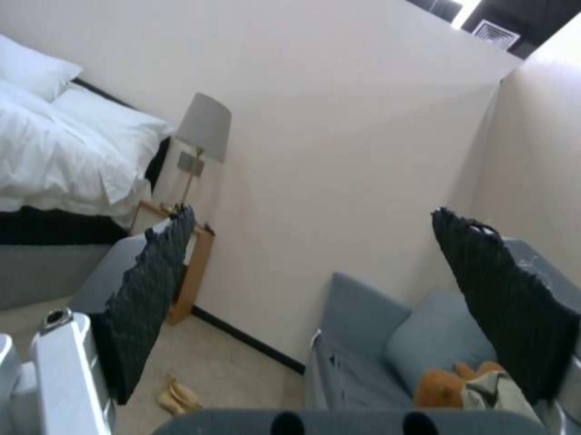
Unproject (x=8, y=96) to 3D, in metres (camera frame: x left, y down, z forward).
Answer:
(1.293, -0.422, 1.341)

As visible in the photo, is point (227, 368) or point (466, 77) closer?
point (227, 368)

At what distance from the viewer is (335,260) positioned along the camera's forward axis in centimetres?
203.2

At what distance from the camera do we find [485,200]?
1.897m

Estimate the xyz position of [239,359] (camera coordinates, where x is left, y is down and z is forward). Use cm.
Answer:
(30.9, 62.6, 174.3)

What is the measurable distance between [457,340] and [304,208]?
110.7cm

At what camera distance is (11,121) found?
95.0 cm

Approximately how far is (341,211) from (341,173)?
202mm

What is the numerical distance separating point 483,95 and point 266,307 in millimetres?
1912

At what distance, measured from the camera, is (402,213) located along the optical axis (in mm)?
2043

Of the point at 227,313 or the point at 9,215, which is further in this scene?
the point at 227,313

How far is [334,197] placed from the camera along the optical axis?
2.061 metres

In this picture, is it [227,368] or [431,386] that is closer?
[431,386]

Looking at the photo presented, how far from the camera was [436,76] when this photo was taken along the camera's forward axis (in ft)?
6.904

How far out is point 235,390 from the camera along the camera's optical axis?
1.415m

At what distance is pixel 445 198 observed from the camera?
2.041 meters

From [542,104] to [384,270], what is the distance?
3.730 feet

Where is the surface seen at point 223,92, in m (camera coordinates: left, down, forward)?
(0.494, -0.690, 2.123)

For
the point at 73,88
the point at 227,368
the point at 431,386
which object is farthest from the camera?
the point at 73,88

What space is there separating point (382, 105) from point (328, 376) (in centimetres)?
153.7

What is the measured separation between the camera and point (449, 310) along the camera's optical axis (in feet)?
4.678

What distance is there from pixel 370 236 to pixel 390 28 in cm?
115.2

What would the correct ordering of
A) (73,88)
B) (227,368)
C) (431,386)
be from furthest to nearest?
(73,88) → (227,368) → (431,386)
